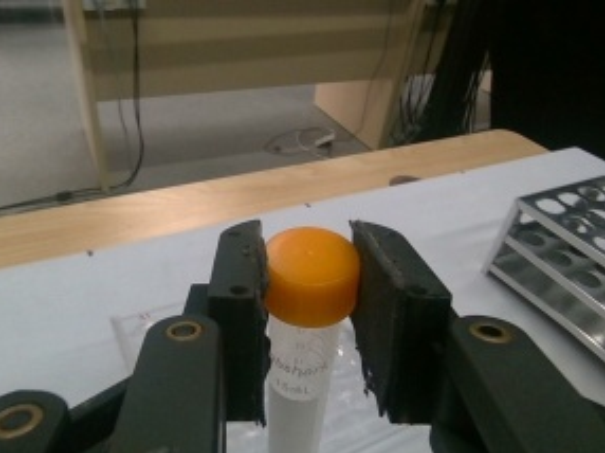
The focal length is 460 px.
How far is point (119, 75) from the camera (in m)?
1.39
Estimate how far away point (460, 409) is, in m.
0.07
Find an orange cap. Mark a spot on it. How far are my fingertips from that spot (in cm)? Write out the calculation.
Where the fingertips would meet: pixel (301, 280), depth ≈ 11.2 cm
Orange cap: pixel (314, 259), depth ≈ 9.6 cm
Forward = object depth - fingertip depth = 9.6 - 11.2 = -1.6 cm
Right of the fingertips ≈ 0.1 cm
Down from the fingertips ≈ -0.5 cm
Distance = sqrt(forward^2 + right^2 + down^2) = sqrt((-1.6)^2 + 0.1^2 + (-0.5)^2) = 1.7 cm
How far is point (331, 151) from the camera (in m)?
1.94
